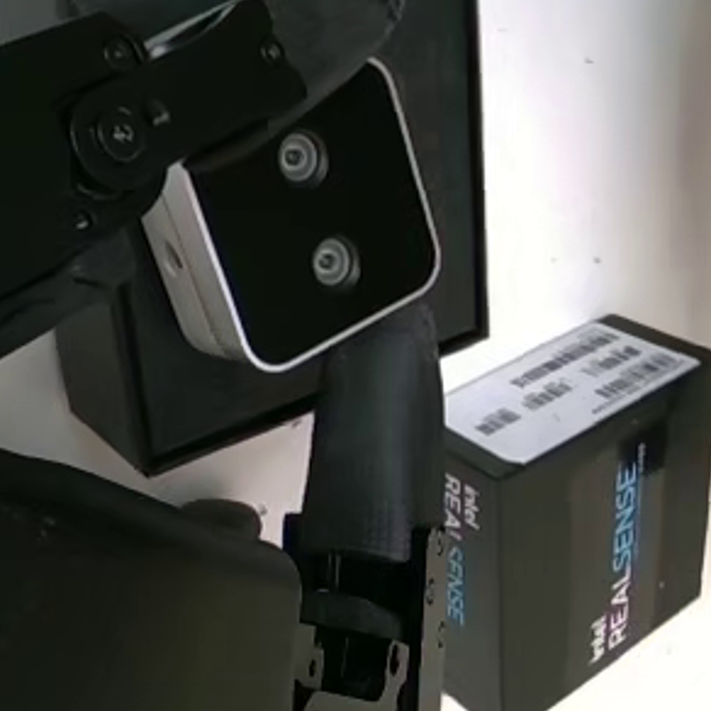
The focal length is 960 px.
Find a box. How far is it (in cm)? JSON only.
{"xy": [583, 446], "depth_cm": 24.3}
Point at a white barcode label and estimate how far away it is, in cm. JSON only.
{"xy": [539, 402], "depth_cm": 25.7}
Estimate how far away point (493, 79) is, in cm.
24.2
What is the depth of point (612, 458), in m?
0.249
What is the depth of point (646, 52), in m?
0.269
